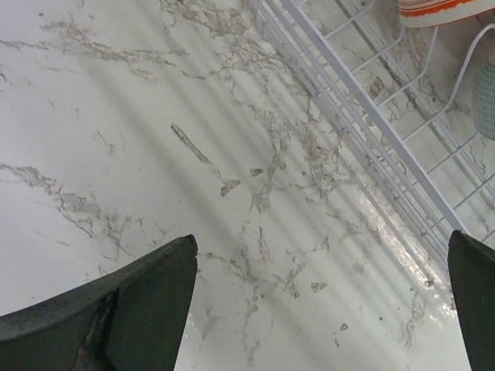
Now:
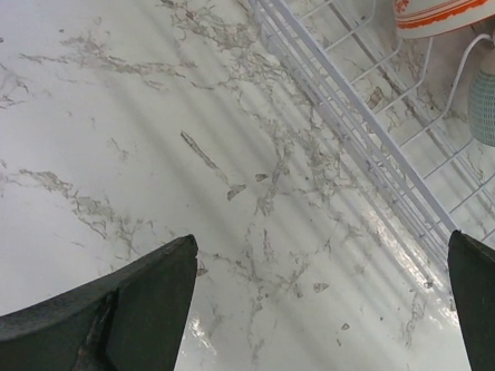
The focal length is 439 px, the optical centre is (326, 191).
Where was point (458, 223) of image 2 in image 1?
[462, 219]
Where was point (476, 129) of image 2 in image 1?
[481, 124]
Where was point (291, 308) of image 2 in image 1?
[288, 308]
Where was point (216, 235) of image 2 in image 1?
[209, 233]
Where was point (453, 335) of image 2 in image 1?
[453, 335]
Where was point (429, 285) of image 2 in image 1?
[430, 284]
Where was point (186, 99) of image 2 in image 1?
[177, 89]
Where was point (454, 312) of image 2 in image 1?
[454, 311]
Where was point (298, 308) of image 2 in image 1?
[295, 308]
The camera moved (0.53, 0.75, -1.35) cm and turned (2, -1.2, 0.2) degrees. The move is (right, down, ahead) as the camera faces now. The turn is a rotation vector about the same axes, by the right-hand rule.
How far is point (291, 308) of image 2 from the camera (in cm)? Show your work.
Same point in image 1: (288, 308)
Lens distortion: small
Without the rotation = (288, 308) rotated by (-2, 1.2, -0.2) degrees = (297, 324)
Parallax in y = 324 - 308 = 16 px
Pixels from centre = 324 - 191 = 133 px
Depth = (focal length * move down - pixels from centre * move ahead) / parallax = (439 * 0.75 - 133 * (-1.35)) / 16 = (329.25 - (-179.55)) / 16 = 508.8 / 16 = 31.8 cm
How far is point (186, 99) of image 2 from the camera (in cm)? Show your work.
Same point in image 1: (177, 89)
Lens distortion: small
Without the rotation = (177, 89) rotated by (-2, 1.2, -0.2) degrees = (188, 106)
Parallax in y = 106 - 99 = 7 px, too small to triangulate
Depth ≈ 31.7 cm
